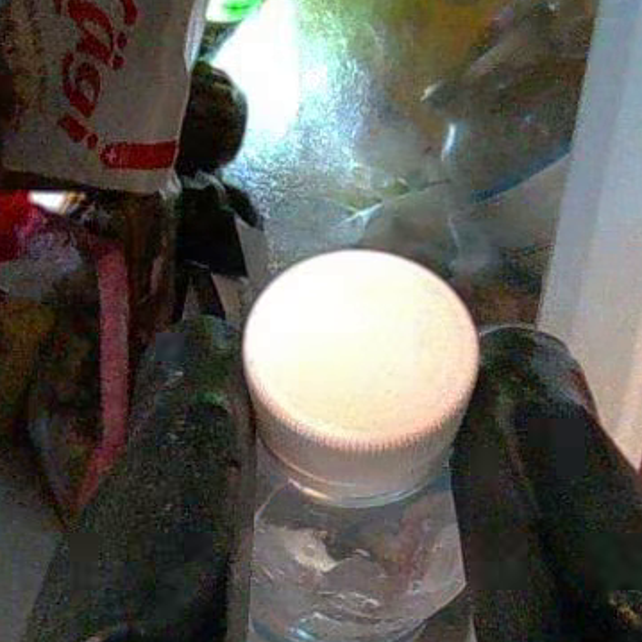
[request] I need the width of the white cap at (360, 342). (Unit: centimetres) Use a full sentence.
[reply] The physical width of the white cap at (360, 342) comes out to 2.6 centimetres.
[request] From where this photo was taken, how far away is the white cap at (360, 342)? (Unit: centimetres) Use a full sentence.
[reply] Seen from the camera, the white cap at (360, 342) lies at a depth of 8.6 centimetres.
